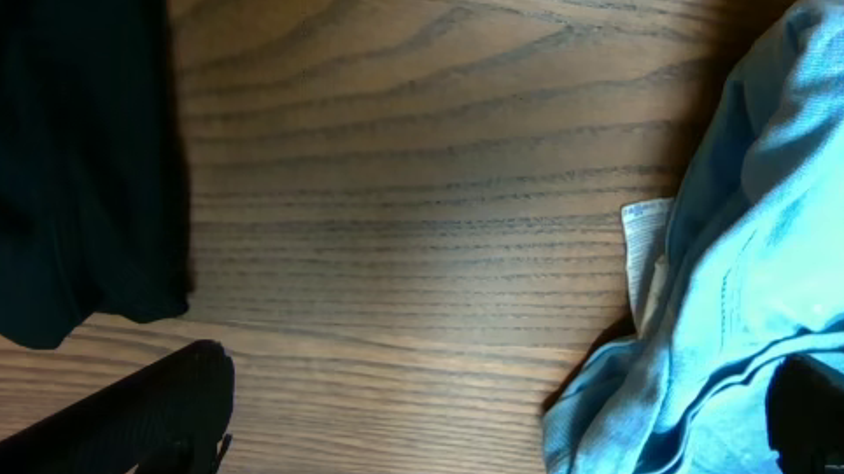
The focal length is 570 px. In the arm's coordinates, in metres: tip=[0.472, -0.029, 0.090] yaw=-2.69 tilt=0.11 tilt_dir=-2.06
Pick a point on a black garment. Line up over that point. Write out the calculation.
Black garment: pixel (65, 182)
Spot straight below the gripper: (476, 165)
Error right in the picture ≈ -0.110 m
Error up in the picture ≈ 0.007 m, ignoring height (the point only appears below the landing spot because of the viewpoint)
Picture right, in the arm's axes = (cos(yaw), sin(yaw)) = (cos(-2.69), sin(-2.69)) = (-0.900, -0.436)
Picture up, in the arm's axes = (-sin(yaw), cos(yaw)) = (0.436, -0.900)
Move = error right × picture right + error up × picture up = -0.110 × (-0.900, -0.436) + 0.007 × (0.436, -0.900) = (0.102, 0.042) m
Target = tip + move = (0.472, -0.029) + (0.102, 0.042) = (0.574, 0.013) m
Distance to move = √(0.102² + 0.042²) = 0.110 m
Lined up already (within 0.02 m)? 0.110 ≥ 0.02, so no
